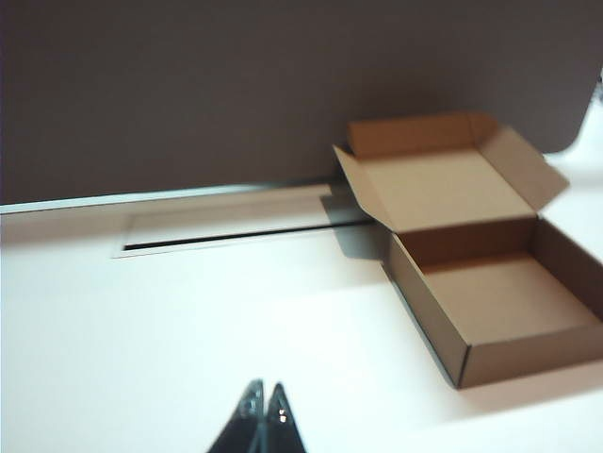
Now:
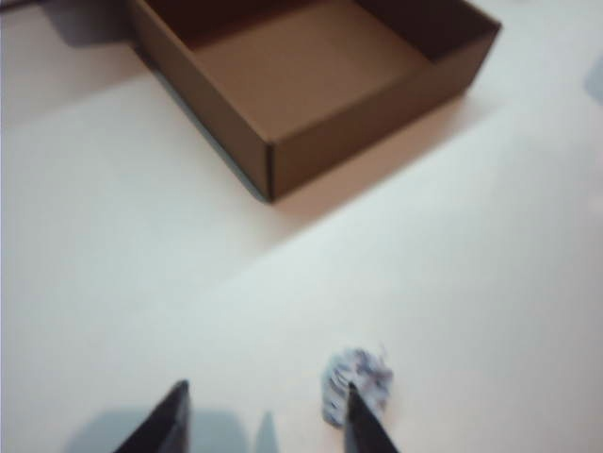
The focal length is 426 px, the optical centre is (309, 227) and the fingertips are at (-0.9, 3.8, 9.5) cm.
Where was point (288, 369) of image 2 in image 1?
out of view
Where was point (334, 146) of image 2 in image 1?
[513, 363]
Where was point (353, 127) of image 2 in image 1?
[529, 353]
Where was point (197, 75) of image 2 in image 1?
[427, 292]
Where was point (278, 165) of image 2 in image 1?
[469, 363]
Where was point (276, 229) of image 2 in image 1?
[459, 409]
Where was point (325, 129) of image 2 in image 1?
[508, 348]
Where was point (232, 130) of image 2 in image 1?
[442, 331]
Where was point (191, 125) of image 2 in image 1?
[411, 321]
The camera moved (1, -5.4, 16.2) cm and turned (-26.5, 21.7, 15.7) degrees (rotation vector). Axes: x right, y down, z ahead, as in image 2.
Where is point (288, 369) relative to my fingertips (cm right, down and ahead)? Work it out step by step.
In image 1: out of view, so can't triangulate
Depth ≈ 23.8 cm
Right of the camera = (x − centre x) × depth ÷ focal length = (288 − 309) × 23.8 ÷ 426 = -1.2 cm
Down from the camera = (y − centre y) × depth ÷ focal length = (369 − 227) × 23.8 ÷ 426 = 7.9 cm
Offset = (right, down, depth) − fingertips = (-1.2, 7.9, 23.8) − (-0.9, 3.8, 9.5) = (-0.3, 4.1, 14.3) cm
Would closing now pinch that exact spot? no
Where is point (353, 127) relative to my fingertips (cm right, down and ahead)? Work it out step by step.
In image 1: (529, 353)
Lens distortion: small, but there's too little parallax to triangulate reliably
Depth ≈ 28.6 cm
Right of the camera = (x − centre x) × depth ÷ focal length = (353 − 309) × 28.6 ÷ 426 = 3.0 cm
Down from the camera = (y − centre y) × depth ÷ focal length = (127 − 227) × 28.6 ÷ 426 = -6.7 cm
Offset = (right, down, depth) − fingertips = (3.0, -6.7, 28.6) − (-0.9, 3.8, 9.5) = (3.9, -10.5, 19.1) cm
Would closing now pinch that exact spot? no
